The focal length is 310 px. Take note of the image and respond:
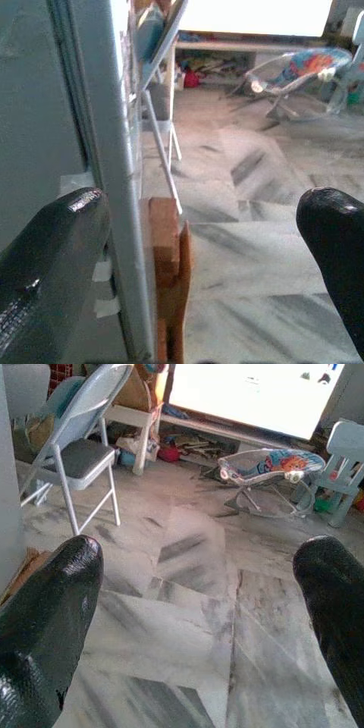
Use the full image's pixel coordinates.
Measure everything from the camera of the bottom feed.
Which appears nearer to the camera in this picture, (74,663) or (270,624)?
(74,663)

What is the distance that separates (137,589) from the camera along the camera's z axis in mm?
1193

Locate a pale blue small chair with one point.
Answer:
[361,450]

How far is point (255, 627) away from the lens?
3.855 ft

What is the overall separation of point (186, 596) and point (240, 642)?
0.269 m

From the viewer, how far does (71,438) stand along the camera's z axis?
1.094 meters

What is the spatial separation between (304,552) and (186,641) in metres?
1.004

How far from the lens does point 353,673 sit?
0.245 ft

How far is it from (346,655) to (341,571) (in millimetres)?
22

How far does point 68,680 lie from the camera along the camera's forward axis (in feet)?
0.254

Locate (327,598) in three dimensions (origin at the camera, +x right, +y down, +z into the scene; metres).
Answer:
(0.039, 0.014, 0.084)

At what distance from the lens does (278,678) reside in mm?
1014

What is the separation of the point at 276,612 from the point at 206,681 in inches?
18.60

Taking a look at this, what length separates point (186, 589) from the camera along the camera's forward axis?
1257 mm

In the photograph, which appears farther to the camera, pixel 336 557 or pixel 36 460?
pixel 36 460

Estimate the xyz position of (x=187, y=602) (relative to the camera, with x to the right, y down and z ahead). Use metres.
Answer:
(0.022, 0.220, 1.199)

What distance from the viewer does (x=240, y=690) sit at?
3.125ft

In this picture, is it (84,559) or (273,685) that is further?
(273,685)
